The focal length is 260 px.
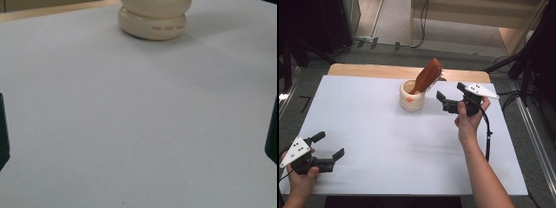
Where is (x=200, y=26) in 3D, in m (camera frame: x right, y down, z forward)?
(0.104, -0.134, 0.461)

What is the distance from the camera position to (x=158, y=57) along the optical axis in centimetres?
34.3

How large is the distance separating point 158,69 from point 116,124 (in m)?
0.115

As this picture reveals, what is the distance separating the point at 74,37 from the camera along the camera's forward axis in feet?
1.195

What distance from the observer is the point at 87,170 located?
181 millimetres

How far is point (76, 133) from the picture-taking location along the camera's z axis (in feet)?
0.688

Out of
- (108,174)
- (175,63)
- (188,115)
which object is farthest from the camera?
(175,63)

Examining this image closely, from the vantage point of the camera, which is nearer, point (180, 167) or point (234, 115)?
point (180, 167)

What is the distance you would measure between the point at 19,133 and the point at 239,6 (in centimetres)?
54.8

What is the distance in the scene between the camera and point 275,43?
1.416ft

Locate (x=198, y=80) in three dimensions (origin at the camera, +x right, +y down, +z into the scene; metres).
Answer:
(0.067, -0.027, 0.306)

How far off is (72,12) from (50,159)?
1.101 ft

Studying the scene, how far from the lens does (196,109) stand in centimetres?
25.9

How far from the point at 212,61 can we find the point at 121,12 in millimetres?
149

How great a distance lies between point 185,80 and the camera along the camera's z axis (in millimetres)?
303

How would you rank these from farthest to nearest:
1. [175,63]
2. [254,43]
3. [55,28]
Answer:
[254,43], [55,28], [175,63]

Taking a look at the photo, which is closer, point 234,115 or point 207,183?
point 207,183

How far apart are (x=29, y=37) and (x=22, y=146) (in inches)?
8.26

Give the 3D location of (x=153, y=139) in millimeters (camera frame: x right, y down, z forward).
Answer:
(11, 29, 217)

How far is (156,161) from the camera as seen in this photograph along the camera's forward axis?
0.651ft

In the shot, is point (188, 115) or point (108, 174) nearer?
point (108, 174)

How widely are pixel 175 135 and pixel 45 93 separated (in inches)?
5.07

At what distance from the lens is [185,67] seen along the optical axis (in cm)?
32.9
